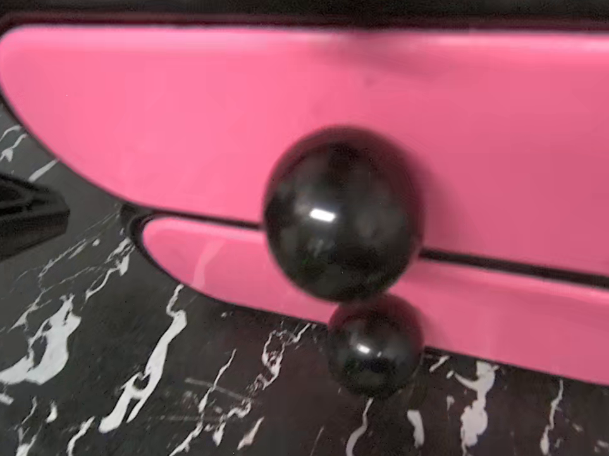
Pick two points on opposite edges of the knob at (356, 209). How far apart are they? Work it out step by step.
True size ≈ 2.8 cm
Edge pixels: (269, 246), (414, 185)
Apparent size = √((414 − 269)² + (246 − 185)²) = 157 px
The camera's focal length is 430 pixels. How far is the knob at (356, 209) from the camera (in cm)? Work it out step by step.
Depth = focal length × true size ÷ apparent size = 430 × 2.8 ÷ 157 = 7.7 cm
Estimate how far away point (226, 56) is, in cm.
7.2
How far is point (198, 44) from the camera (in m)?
0.07
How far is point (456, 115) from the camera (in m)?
0.07
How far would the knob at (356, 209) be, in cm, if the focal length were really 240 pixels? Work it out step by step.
Depth = focal length × true size ÷ apparent size = 240 × 2.8 ÷ 157 = 4.3 cm
